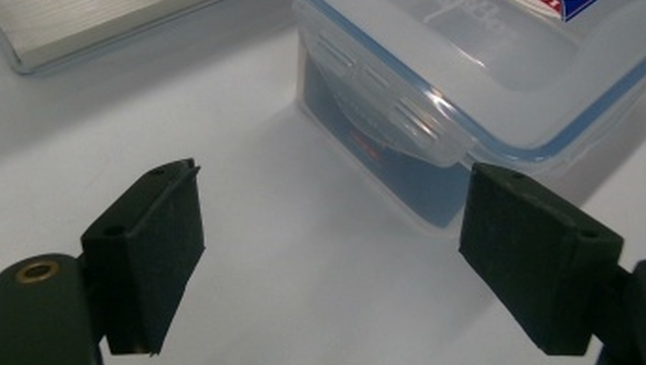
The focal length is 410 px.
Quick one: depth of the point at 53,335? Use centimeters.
around 5.5cm
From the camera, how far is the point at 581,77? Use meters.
around 0.149m
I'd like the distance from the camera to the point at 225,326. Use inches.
around 6.0in
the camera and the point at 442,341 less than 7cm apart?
no
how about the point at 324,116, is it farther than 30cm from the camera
no
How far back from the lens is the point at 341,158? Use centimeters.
around 20.4cm
